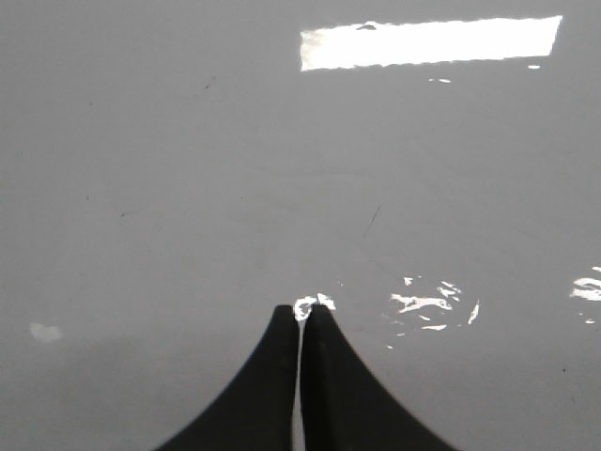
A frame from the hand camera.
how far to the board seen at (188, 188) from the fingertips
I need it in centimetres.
12.9 cm, roughly.
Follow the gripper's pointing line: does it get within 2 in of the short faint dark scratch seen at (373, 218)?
Yes.
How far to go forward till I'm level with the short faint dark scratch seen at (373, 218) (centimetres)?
10.8 cm forward.
